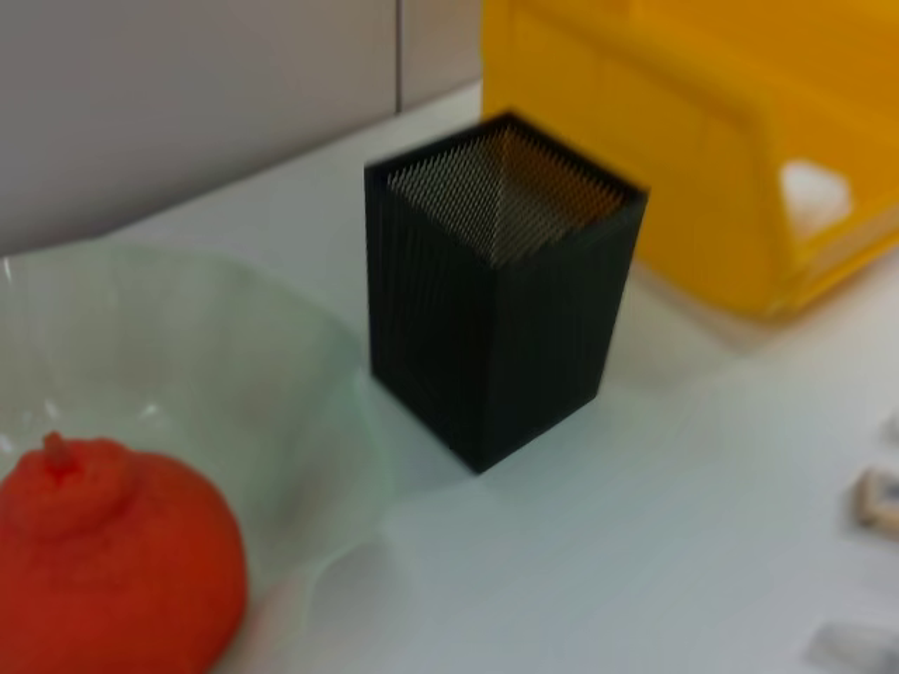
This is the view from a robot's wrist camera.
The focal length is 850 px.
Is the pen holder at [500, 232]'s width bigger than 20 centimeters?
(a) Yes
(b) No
(b)
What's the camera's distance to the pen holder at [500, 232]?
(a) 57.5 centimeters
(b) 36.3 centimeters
(b)
